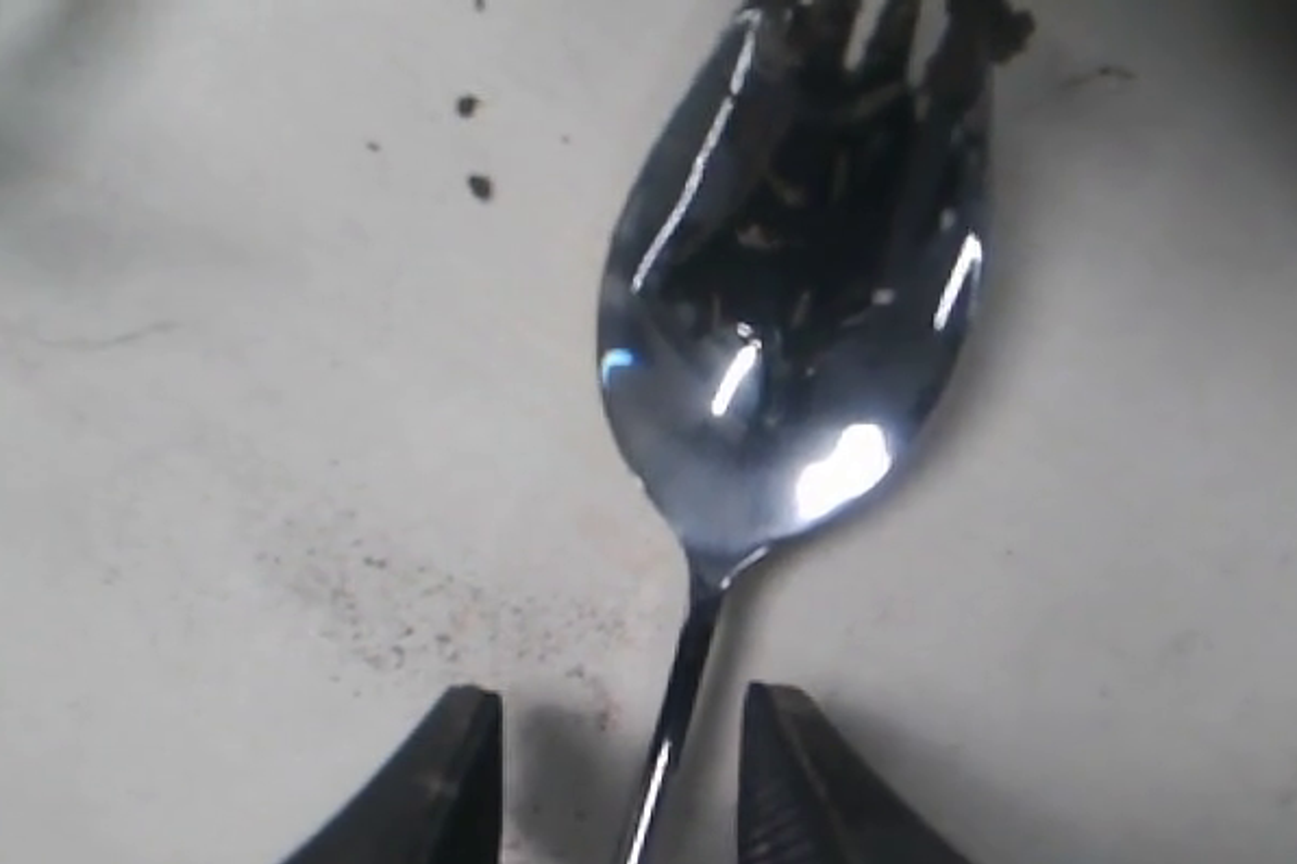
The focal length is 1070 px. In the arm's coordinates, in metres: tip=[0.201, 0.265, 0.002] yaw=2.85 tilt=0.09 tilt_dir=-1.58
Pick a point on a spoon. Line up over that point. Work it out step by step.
Spoon: pixel (795, 249)
Going straight down, the gripper lands at: (626, 722)
Error right in the picture ≈ 0.016 m
Error up in the picture ≈ 0.057 m
Picture right, in the arm's axes = (cos(yaw), sin(yaw)) = (cos(2.85), sin(2.85)) = (-0.958, 0.287)
Picture up, in the arm's axes = (-sin(yaw), cos(yaw)) = (-0.287, -0.958)
Move = error right × picture right + error up × picture up = 0.016 × (-0.958, 0.287) + 0.057 × (-0.287, -0.958) = (-0.032, -0.050) m
New position = tip + move = (0.201, 0.265) + (-0.032, -0.050) = (0.169, 0.215) m
Length of the move = √((-0.032)² + (-0.050)²) = 0.059 m
Lined up to begin with (within 0.02 m)? 0.059 ≥ 0.02, so no
